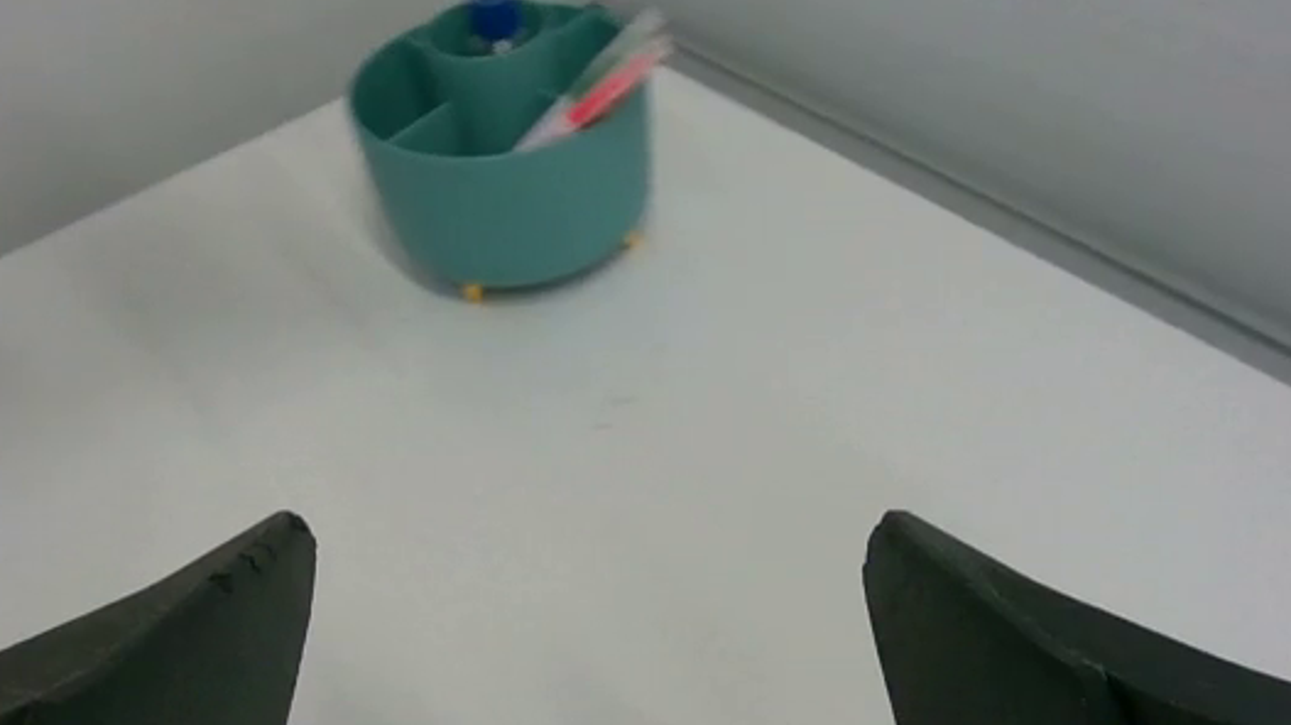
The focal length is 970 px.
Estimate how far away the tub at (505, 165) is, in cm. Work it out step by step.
Real size ~ 14.1 cm
Edge pixels: (462, 5), (565, 280)
Size in the image = sqrt((565 - 462)**2 + (280 - 5)**2) = 294 px
Distance from the camera = focal length * real size / size in the image = 970 * 14.1 / 294 = 46.5 cm
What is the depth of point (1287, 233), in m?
0.454
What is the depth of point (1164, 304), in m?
0.480
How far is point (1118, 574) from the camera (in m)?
0.361
